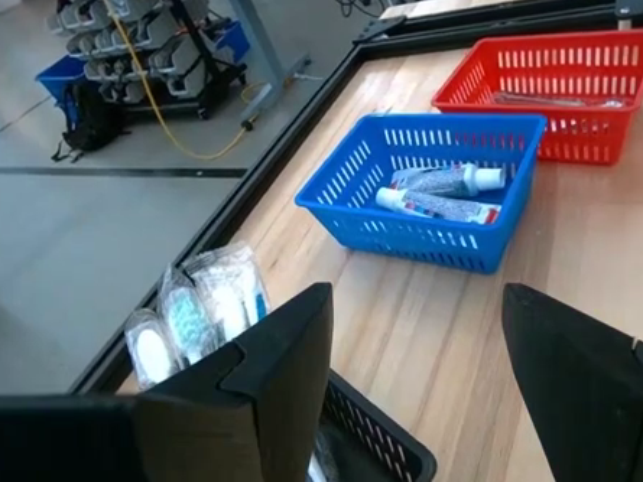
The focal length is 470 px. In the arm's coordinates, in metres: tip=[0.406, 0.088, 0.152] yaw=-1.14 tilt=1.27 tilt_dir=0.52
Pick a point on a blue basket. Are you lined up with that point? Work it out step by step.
Blue basket: at (395, 142)
Going straight down, the gripper lands: below the image
Gap right in the image ≈ -0.026 m
Gap up in the image ≈ 0.281 m
Image right, in the arm's axes = (cos(yaw), sin(yaw)) = (cos(-1.14), sin(-1.14)) = (0.418, -0.909)
Image up, in the arm's axes = (-sin(yaw), cos(yaw)) = (0.909, 0.418)
Move = gap right × image right + gap up × image up = -0.026 × (0.418, -0.909) + 0.281 × (0.909, 0.418) = (0.245, 0.141) m
New position = tip + move = (0.406, 0.088) + (0.245, 0.141) = (0.651, 0.229) m
Distance to move = √(0.245² + 0.141²) = 0.283 m
Lined up (within 0.02 m)? 0.283 ≥ 0.02, so no
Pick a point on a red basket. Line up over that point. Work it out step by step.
Red basket: at (591, 68)
Going straight down, the gripper lands: below the image
Gap right in the image ≈ 0.148 m
Gap up in the image ≈ 0.320 m
Image right, in the arm's axes = (cos(yaw), sin(yaw)) = (cos(-1.14), sin(-1.14)) = (0.418, -0.909)
Image up, in the arm's axes = (-sin(yaw), cos(yaw)) = (0.909, 0.418)
Move = gap right × image right + gap up × image up = 0.148 × (0.418, -0.909) + 0.320 × (0.909, 0.418) = (0.353, -0.001) m
New position = tip + move = (0.406, 0.088) + (0.353, -0.001) = (0.759, 0.087) m
Distance to move = √(0.353² + (-0.001)²) = 0.353 m
Lined up before the move (within 0.02 m)? 0.353 ≥ 0.02, so no
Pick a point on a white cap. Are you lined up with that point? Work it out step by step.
White cap: at (487, 176)
Going straight down, the gripper lands: below the image
Gap right in the image ≈ 0.039 m
Gap up in the image ≈ 0.224 m
Image right, in the arm's axes = (cos(yaw), sin(yaw)) = (cos(-1.14), sin(-1.14)) = (0.418, -0.909)
Image up, in the arm's axes = (-sin(yaw), cos(yaw)) = (0.909, 0.418)
Move = gap right × image right + gap up × image up = 0.039 × (0.418, -0.909) + 0.224 × (0.909, 0.418) = (0.220, 0.058) m
New position = tip + move = (0.406, 0.088) + (0.220, 0.058) = (0.626, 0.146) m
Distance to move = √(0.220² + 0.058²) = 0.228 m
Lined up (within 0.02 m)? 0.228 ≥ 0.02, so no
